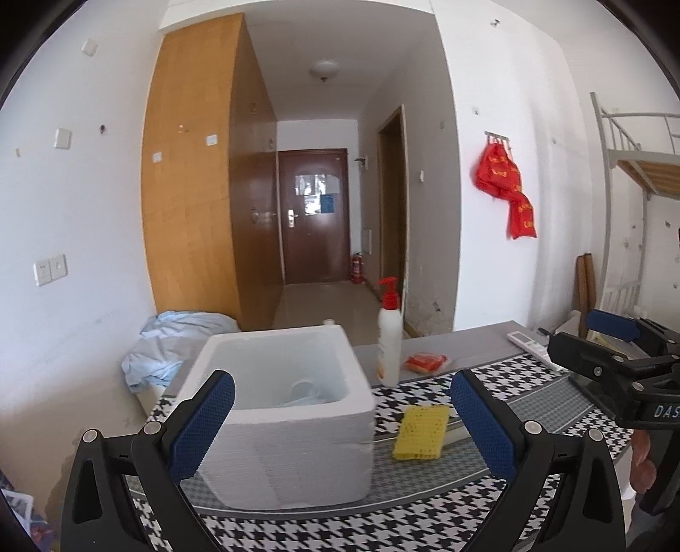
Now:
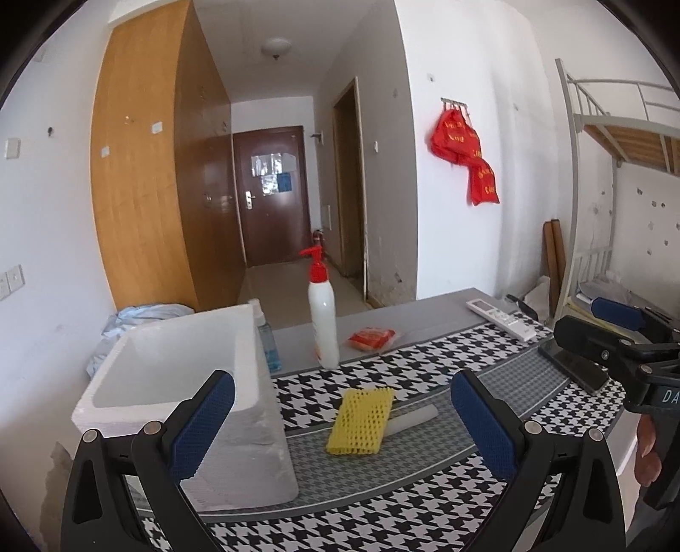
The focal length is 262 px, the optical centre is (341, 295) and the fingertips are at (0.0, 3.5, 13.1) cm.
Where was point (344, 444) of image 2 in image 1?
[409, 450]
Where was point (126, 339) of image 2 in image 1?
[215, 344]
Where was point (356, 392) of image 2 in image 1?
[416, 408]
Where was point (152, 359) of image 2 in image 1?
[246, 366]
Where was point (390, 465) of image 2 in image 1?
[446, 470]
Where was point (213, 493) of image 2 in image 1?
[298, 491]
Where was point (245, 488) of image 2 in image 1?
[330, 486]
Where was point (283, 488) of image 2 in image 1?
[361, 486]
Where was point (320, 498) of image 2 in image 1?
[386, 497]
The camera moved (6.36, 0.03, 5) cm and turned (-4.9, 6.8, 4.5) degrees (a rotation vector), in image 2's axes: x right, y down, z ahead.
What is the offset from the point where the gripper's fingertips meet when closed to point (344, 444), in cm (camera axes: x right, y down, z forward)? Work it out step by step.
In image 1: (409, 450)
Lens distortion: too large to triangulate
Estimated depth ≈ 26.1 cm
Right of the camera ≈ 0.3 cm
Down from the camera ≈ 16.8 cm
Offset = (right, down, depth) − fingertips = (0.3, 16.8, 26.1) − (0.0, 3.5, 13.1) = (0.3, 13.3, 13.0) cm
If I closed now, would that point be between the fingertips? no
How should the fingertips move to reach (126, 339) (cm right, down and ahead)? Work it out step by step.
In image 1: (215, 344)
Lens distortion: too large to triangulate
Estimated depth ≈ 22.4 cm
Right of the camera ≈ -25.0 cm
Down from the camera ≈ 5.1 cm
Offset = (right, down, depth) − fingertips = (-25.0, 5.1, 22.4) − (0.0, 3.5, 13.1) = (-25.0, 1.6, 9.3) cm
If I closed now, would that point be between the fingertips? no
